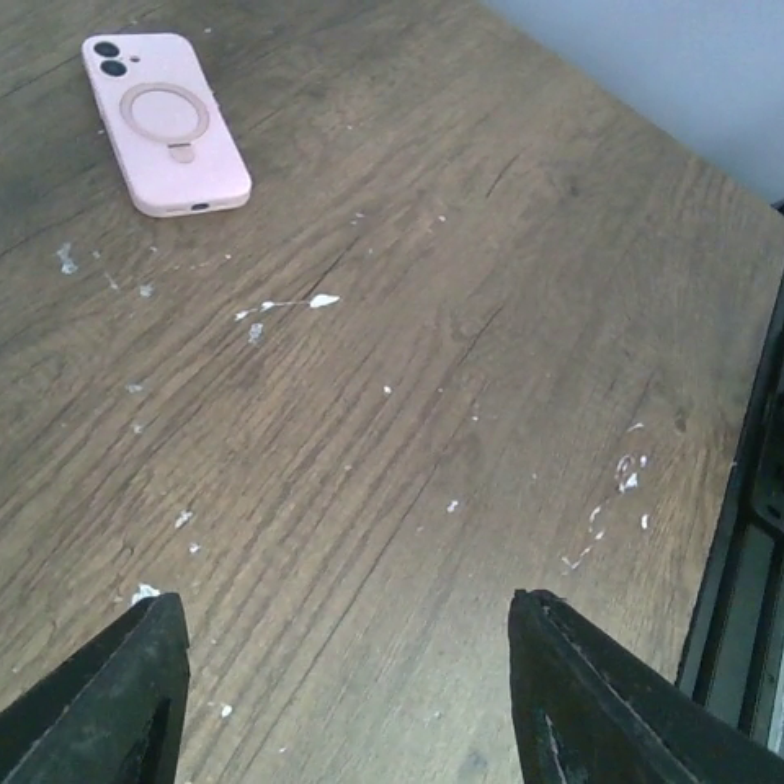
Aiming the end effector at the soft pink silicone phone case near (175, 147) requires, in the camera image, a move up.
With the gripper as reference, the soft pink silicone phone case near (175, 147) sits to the left.
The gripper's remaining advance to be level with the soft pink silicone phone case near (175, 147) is thirty-seven centimetres.
